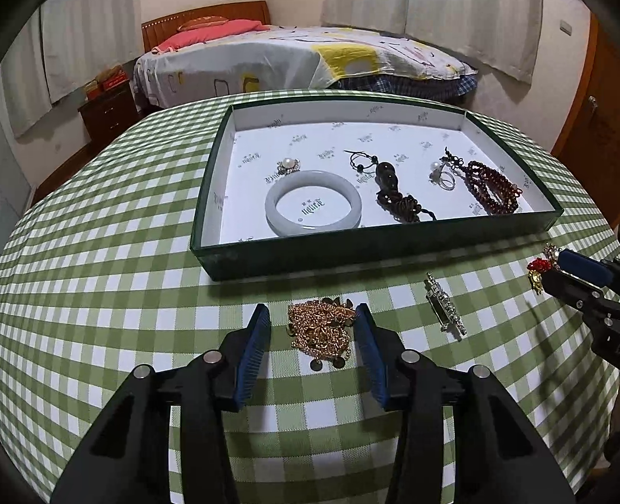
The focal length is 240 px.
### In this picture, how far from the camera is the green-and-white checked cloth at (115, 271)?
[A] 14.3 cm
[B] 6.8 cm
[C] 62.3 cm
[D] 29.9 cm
A

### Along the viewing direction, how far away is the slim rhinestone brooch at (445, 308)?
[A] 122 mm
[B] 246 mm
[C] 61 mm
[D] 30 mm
A

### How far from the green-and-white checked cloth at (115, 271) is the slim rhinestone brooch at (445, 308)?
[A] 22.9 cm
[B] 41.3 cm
A

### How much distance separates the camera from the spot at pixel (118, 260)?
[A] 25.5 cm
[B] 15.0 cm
B

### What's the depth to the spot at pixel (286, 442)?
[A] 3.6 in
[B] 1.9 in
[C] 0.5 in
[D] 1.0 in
A

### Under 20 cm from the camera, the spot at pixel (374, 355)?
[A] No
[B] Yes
B

